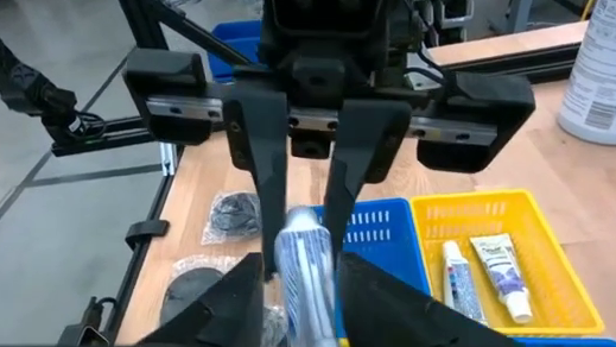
Trimming one side off the image so that the rounded cap at pixel <516, 300> stays in, which side goes, the left or right? Answer: left
Is the rounded cap at pixel <516, 300> lost if only the right half of the frame is kept? Answer: no
